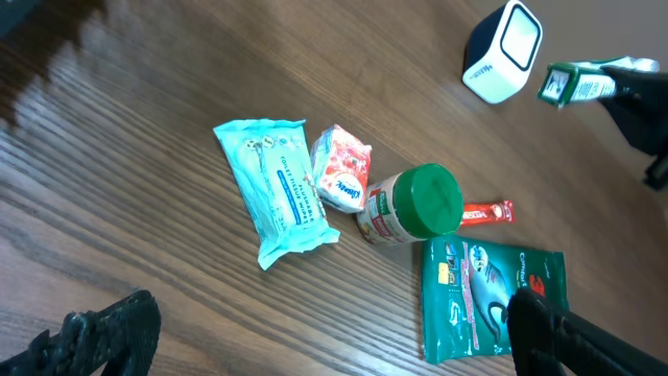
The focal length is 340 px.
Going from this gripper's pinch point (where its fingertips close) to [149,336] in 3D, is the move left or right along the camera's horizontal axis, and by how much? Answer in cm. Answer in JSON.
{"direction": "left", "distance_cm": 4.8}

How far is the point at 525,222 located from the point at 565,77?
0.959 feet

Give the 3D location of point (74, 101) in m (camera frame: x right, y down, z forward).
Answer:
(-0.190, -0.064, 0.244)

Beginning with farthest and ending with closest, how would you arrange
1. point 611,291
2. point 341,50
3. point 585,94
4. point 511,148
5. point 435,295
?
point 611,291
point 511,148
point 341,50
point 435,295
point 585,94

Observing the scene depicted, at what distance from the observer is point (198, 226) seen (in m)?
0.27

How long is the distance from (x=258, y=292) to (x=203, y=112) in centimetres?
16.2

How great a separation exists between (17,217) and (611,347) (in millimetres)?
295

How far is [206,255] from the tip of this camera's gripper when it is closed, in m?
0.20

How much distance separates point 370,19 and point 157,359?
43.7cm

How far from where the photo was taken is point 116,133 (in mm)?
254

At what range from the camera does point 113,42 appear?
0.27m

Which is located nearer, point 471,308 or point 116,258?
point 116,258

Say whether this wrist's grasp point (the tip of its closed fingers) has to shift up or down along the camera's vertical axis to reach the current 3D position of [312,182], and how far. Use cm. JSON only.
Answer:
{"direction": "up", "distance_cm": 4.0}

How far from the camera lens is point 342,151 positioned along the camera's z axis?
1.051ft

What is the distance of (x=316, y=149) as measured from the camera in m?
0.33

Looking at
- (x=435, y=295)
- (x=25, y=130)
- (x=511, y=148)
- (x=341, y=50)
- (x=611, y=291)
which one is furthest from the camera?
(x=611, y=291)

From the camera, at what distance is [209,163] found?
0.28 m

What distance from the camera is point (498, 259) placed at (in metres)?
0.44

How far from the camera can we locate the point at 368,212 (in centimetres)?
32.5

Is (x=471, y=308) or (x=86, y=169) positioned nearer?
(x=86, y=169)

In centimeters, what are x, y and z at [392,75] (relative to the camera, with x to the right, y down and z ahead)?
(7.6, -14.7, 44.0)

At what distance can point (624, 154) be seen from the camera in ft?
2.59

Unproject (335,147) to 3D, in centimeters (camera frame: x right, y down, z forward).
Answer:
(0.1, -3.9, 31.9)

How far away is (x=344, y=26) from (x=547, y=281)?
1.487 feet

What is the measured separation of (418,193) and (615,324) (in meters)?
0.57

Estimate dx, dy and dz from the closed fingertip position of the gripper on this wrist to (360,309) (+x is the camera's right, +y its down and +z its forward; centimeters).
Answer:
(2.6, 8.3, 23.2)

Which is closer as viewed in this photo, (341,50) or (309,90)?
(309,90)
